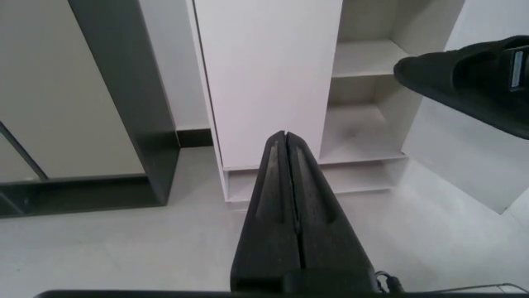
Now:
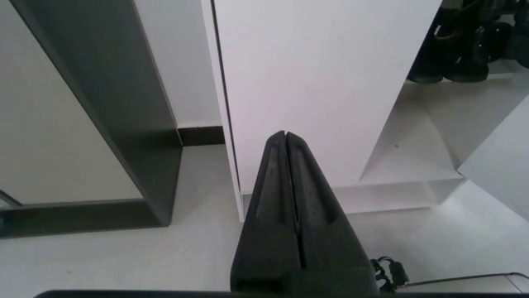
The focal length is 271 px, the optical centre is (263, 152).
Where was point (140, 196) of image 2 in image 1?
[143, 172]
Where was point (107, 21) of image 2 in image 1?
[127, 36]
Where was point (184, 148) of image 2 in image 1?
[181, 149]
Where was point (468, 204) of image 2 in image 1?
[422, 187]
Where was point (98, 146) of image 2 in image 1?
[114, 121]
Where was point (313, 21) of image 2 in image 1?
[260, 23]
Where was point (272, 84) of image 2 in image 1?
[238, 69]
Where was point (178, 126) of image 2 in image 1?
[176, 128]
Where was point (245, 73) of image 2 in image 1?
[219, 61]
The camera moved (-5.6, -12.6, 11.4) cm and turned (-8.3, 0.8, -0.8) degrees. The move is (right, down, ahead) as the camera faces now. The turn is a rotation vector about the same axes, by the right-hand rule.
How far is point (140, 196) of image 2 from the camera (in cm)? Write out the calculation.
In image 1: (143, 172)
Lens distortion: small
Without the rotation = (143, 172) rotated by (8.3, -0.8, 0.8) degrees = (138, 131)
Shift in y = 131 - 196 = -65 px
Pixels from centre = 131 - 152 = -21 px
Depth = (focal length * move down - pixels from centre * move ahead) / shift = (271 * (-12.6) - (-21) * 11.4) / (-65) = (-3414.6 - (-239.4)) / (-65) = -3175.2 / (-65) = 48.8 cm
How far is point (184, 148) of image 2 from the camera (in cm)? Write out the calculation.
In image 1: (181, 149)
Lens distortion: small
Without the rotation = (181, 149) rotated by (8.3, -0.8, 0.8) degrees = (176, 108)
Shift in y = 108 - 148 = -40 px
Pixels from centre = 108 - 152 = -44 px
Depth = (focal length * move down - pixels from centre * move ahead) / shift = (271 * (-12.6) - (-44) * 11.4) / (-40) = (-3414.6 - (-501.6)) / (-40) = -2913 / (-40) = 72.8 cm
